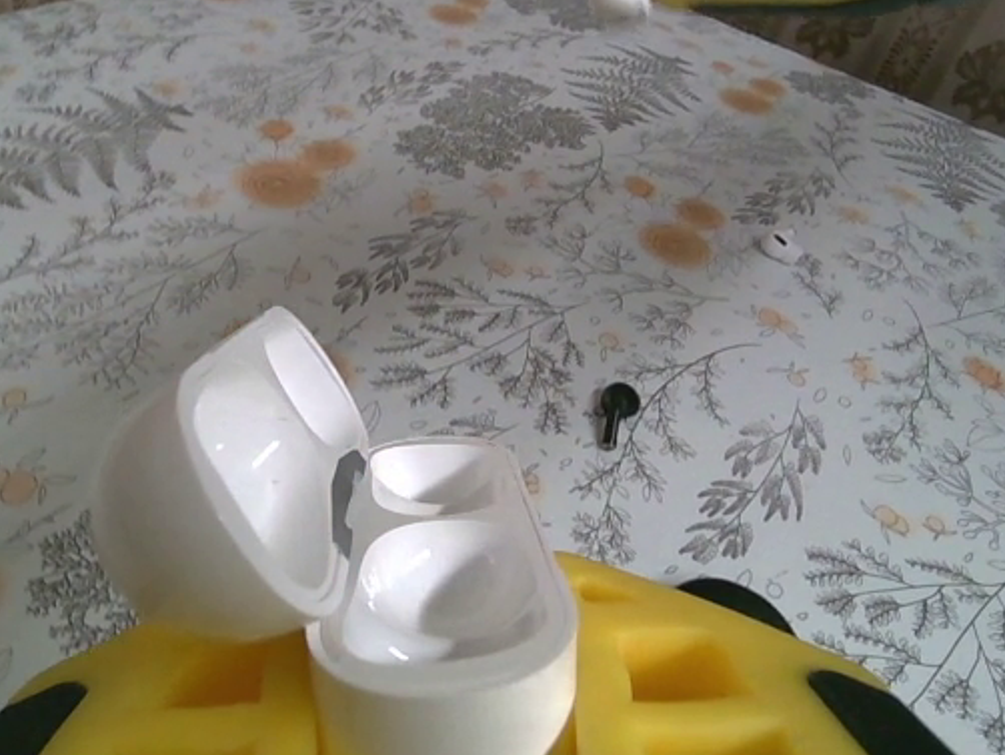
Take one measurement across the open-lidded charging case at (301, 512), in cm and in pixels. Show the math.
Real size ≈ 3.8 cm
Endpoints: (165, 391), (553, 738)
Apparent size = sqrt((553 - 165)^2 + (738 - 391)^2) = 521 px
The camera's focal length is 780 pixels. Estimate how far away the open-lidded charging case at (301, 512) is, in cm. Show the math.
Depth = focal length * real size / apparent size = 780 * 3.8 / 521 = 5.7 cm
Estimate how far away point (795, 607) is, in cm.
27.5
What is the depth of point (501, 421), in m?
0.322
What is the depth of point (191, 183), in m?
0.416
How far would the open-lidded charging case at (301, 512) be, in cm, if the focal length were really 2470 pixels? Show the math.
Depth = focal length * real size / apparent size = 2470 * 3.8 / 521 = 18.0 cm
